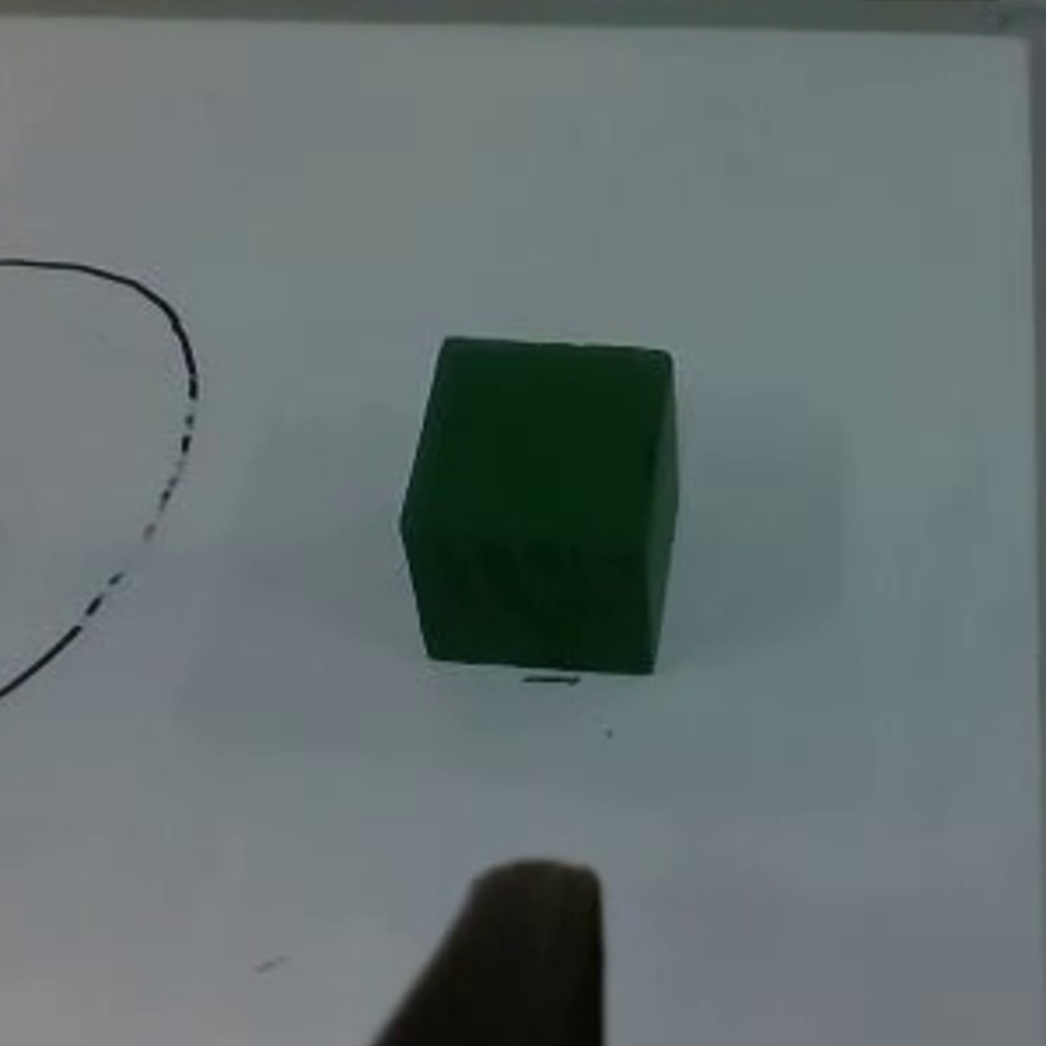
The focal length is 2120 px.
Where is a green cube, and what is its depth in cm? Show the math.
Position in the image: (543, 502)
Edges: (530, 668), (547, 343)
Apparent size = √((547 - 530)² + (668 - 343)²) = 325 px
True size ≈ 6.8 cm
Depth = focal length · true size / apparent size = 2120 · 6.8 / 325 = 44.4 cm
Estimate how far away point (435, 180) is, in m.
0.548
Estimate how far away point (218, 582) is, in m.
0.468
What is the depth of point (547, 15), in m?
0.588
